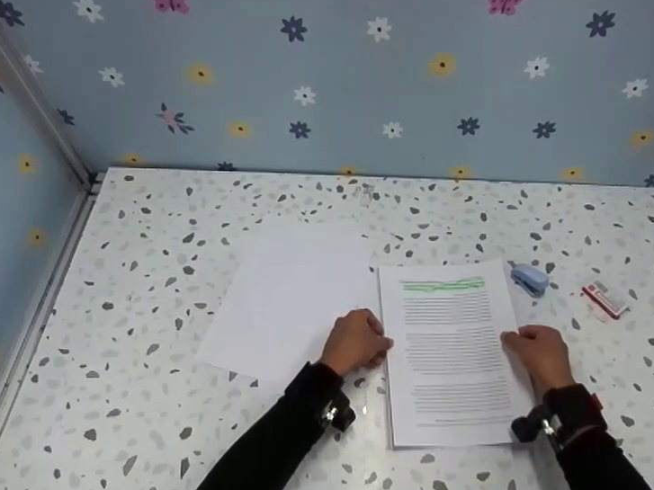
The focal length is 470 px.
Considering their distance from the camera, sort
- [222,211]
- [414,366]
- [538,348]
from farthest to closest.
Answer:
[222,211]
[414,366]
[538,348]

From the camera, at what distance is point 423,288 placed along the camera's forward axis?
2.559 feet

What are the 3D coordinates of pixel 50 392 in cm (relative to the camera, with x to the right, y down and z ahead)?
(-40.2, 21.7, 70.6)

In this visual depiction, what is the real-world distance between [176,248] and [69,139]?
29.5 cm

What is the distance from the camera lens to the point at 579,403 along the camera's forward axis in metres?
0.559

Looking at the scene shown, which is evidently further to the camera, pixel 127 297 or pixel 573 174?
pixel 573 174

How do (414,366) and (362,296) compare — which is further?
(362,296)

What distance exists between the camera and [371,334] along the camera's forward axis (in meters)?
0.682

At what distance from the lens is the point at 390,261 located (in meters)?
0.815

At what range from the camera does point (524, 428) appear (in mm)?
601

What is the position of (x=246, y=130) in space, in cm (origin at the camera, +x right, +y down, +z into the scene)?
(-14.3, -20.4, 87.0)

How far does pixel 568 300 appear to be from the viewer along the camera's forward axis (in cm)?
76.5

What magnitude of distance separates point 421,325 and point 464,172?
333 millimetres

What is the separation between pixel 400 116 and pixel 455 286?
1.008ft

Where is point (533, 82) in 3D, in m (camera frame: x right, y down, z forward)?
(0.329, -0.258, 0.748)

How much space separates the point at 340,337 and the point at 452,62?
454 mm

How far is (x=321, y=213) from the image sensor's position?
2.891 ft

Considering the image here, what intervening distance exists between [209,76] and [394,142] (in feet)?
1.079

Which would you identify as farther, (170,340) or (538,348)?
(170,340)

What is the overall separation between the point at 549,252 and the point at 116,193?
2.641ft

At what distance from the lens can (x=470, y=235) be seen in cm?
84.7

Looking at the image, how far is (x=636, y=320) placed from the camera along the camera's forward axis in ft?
2.437

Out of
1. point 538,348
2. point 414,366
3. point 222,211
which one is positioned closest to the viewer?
point 538,348
